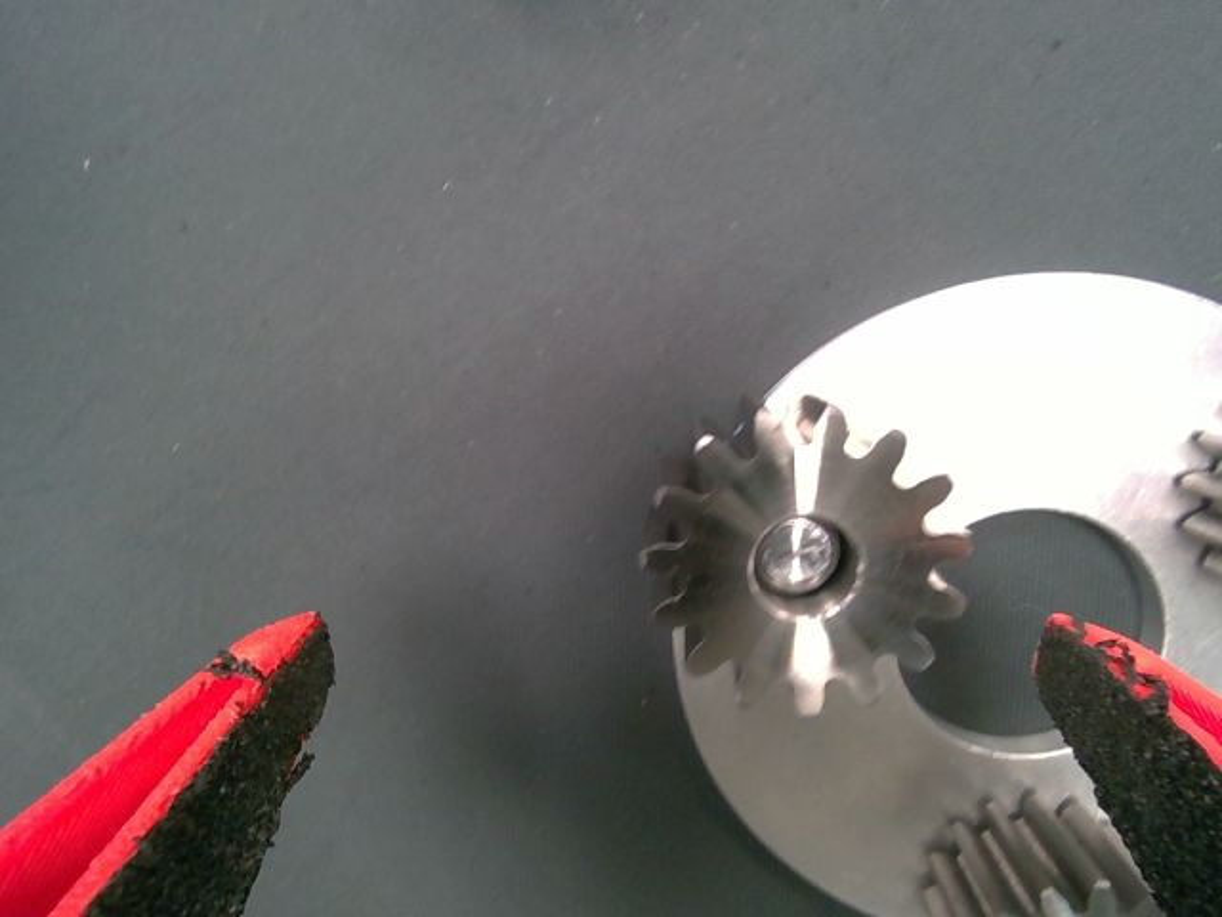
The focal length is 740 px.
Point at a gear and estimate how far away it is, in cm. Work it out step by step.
Pixel: (791, 554)
Opposite edges: (770, 411), (836, 676)
Size in pixels = √((836 - 770)² + (676 - 411)²) = 273 px
Actual size ≈ 4.1 cm
Depth = focal length × actual size / size in pixels = 740 × 4.1 / 273 = 11.1 cm
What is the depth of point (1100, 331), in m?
0.125
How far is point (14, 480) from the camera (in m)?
0.156
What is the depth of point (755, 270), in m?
0.137
